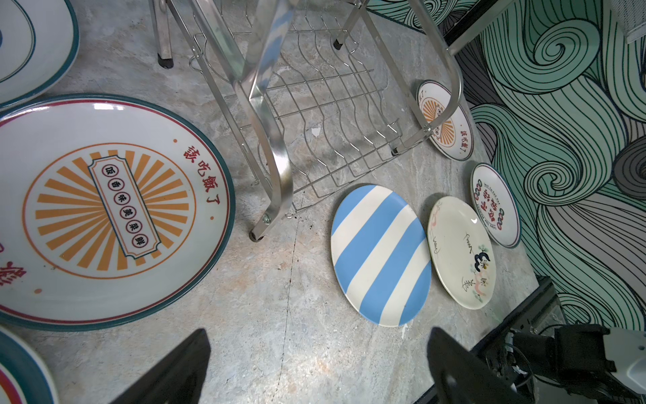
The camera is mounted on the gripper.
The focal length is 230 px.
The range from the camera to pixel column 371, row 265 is 34 centimetres.
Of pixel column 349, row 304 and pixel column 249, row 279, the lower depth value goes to pixel column 249, row 279.
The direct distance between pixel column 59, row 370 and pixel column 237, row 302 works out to 14 centimetres.
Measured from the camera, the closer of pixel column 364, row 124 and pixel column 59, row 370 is pixel column 59, row 370.
